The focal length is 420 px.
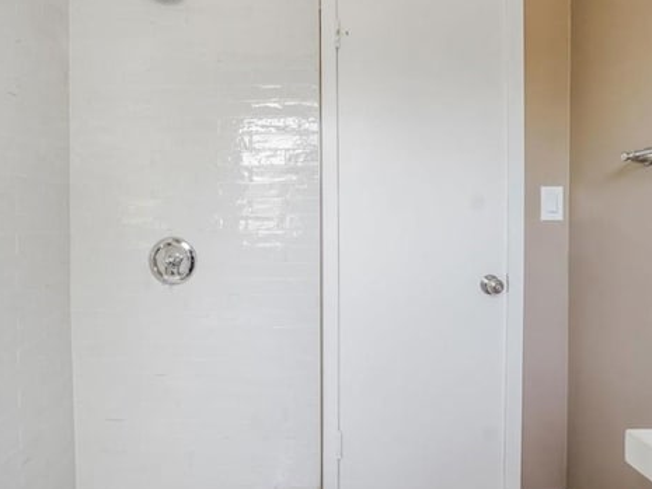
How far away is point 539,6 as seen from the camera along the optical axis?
162cm

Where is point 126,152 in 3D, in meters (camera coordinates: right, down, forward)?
(-0.76, -0.35, 1.56)

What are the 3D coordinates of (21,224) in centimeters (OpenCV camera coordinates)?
(-99, -6, 131)

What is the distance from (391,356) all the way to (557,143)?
104 cm

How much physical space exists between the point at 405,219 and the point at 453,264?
0.84 ft

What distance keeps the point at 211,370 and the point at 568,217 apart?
1498 mm

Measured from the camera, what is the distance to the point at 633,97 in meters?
1.32

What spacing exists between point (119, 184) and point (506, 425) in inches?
69.5

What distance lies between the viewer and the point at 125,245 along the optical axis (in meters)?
1.57

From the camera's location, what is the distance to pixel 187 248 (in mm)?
1568

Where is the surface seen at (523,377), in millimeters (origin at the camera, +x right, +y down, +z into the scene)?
(768, 520, 1661)

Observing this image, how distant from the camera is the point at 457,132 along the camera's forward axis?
162 centimetres

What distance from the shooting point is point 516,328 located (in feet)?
5.42

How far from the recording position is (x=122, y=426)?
5.21 feet

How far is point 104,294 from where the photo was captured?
5.15 feet

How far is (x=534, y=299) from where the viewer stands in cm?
165

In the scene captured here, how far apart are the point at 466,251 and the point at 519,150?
17.0 inches

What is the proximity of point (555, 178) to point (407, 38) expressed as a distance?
2.56 ft
